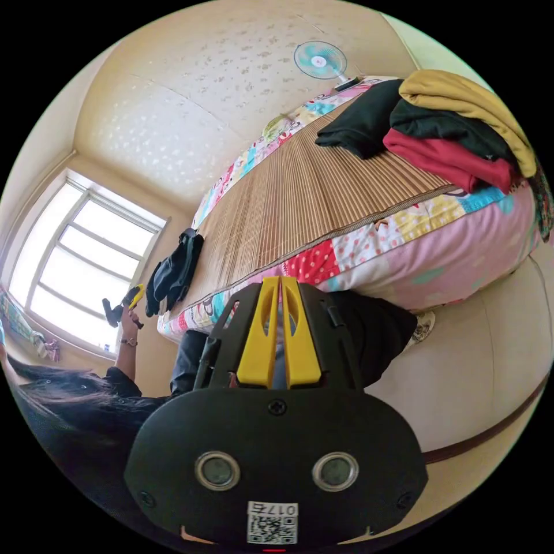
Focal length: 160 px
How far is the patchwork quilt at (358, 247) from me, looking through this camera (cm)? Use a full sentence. The camera sees the patchwork quilt at (358, 247) at a depth of 24.5 cm.
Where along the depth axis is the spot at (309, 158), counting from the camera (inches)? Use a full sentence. From the viewpoint of this photo, the spot at (309, 158) is 18.0 in away.
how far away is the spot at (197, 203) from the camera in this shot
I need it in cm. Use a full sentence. Looking through the camera, the spot at (197, 203) is about 203.7 cm away.
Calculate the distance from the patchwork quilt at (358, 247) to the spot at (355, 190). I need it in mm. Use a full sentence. In the real scene, the patchwork quilt at (358, 247) and the spot at (355, 190) are separated by 143 mm, point to point.
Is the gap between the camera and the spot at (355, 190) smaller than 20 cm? no
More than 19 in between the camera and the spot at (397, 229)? no
